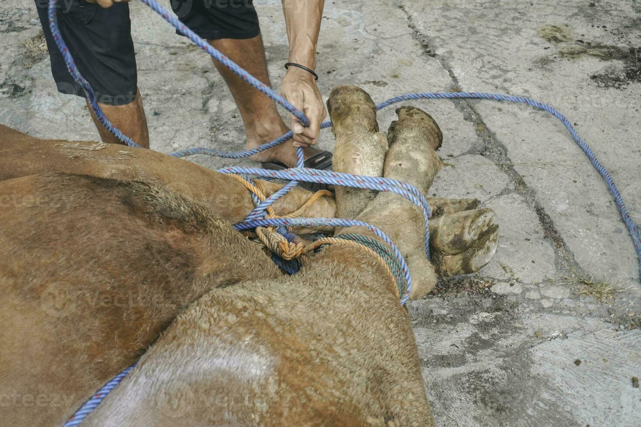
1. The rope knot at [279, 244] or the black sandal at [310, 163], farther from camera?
the black sandal
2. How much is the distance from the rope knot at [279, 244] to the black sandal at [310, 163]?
about 429 mm
